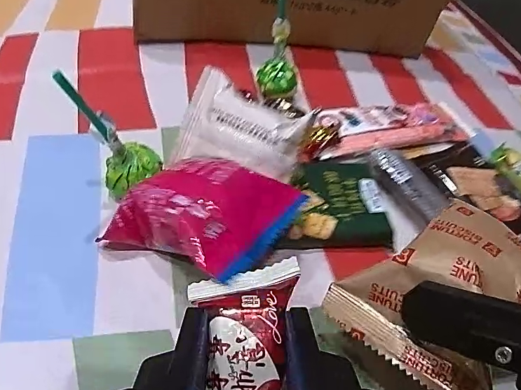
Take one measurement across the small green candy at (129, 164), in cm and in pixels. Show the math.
Real size ≈ 2.4 cm
Edge pixels: (105, 182), (152, 149)
Size in pixels = sqrt((152 - 105)^2 + (182 - 149)^2) = 57 px
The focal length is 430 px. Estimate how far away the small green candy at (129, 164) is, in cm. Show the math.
Depth = focal length * real size / size in pixels = 430 * 2.4 / 57 = 18.1 cm
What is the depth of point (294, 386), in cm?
8.7
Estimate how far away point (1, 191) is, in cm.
17.8
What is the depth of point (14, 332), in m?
0.14
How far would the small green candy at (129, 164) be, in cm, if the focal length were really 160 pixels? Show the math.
Depth = focal length * real size / size in pixels = 160 * 2.4 / 57 = 6.7 cm
